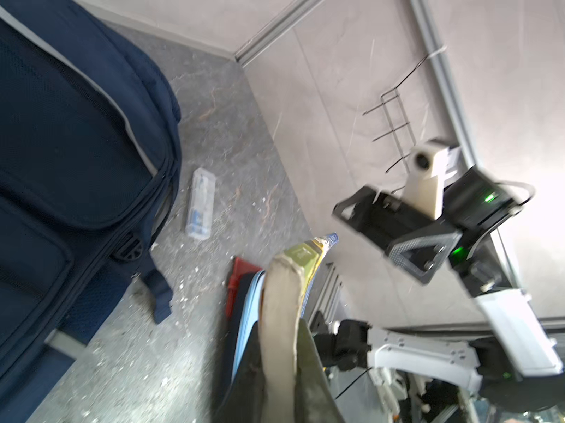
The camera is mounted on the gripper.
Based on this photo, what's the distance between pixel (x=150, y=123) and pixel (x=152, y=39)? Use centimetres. 26.7
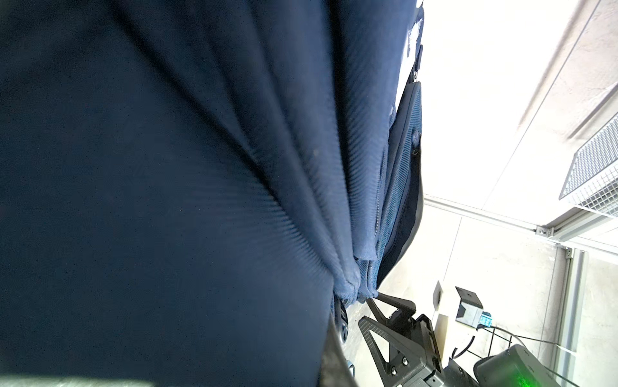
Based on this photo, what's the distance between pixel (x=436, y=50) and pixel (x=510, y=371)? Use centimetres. 44.8
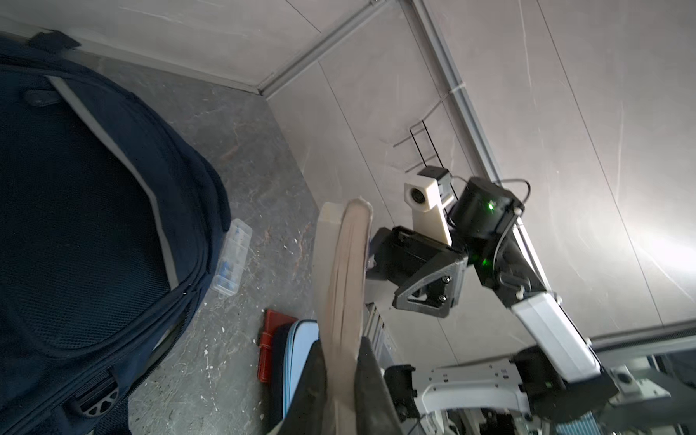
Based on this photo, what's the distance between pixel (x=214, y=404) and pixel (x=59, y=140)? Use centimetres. 32.4
